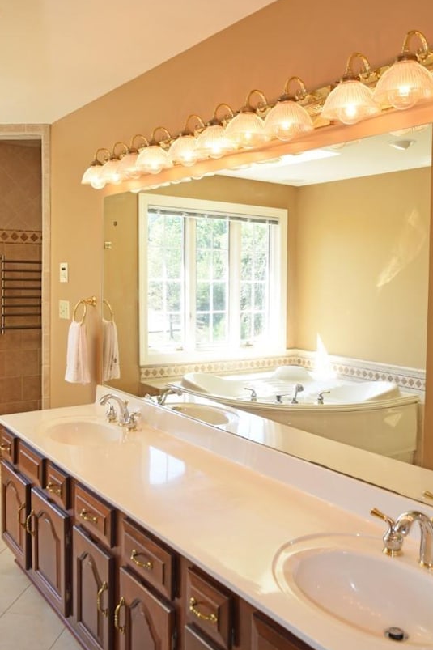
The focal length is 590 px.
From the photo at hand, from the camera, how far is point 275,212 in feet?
7.05

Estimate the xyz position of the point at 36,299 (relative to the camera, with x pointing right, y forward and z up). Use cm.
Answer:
(-148, 483, 21)

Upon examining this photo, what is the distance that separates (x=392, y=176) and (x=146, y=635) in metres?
1.51

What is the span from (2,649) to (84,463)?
860 mm

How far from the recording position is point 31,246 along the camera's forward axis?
482 cm

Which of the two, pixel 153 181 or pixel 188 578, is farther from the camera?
pixel 153 181

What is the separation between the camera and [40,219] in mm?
4863

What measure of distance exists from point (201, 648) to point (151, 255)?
1602 mm

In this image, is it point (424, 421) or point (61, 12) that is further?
point (61, 12)

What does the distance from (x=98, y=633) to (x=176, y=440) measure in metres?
0.76

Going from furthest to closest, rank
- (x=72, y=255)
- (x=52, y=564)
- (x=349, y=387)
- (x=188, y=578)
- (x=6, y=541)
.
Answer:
1. (x=72, y=255)
2. (x=6, y=541)
3. (x=52, y=564)
4. (x=349, y=387)
5. (x=188, y=578)

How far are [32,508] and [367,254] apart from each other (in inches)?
70.4

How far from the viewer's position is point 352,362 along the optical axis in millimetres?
1884

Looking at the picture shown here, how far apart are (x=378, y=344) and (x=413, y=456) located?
34 centimetres

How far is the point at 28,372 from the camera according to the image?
16.0ft

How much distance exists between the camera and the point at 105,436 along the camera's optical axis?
277 centimetres

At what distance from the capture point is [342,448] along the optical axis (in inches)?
71.3

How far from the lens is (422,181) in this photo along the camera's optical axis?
1575 mm

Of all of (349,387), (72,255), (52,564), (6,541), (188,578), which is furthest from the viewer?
(72,255)

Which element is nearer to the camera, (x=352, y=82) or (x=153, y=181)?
(x=352, y=82)

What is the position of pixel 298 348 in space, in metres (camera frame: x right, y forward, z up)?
(0.29, 2.06, -0.08)

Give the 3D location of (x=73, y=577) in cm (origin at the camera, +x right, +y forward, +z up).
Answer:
(-54, 225, -95)

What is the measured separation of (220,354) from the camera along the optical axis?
237cm
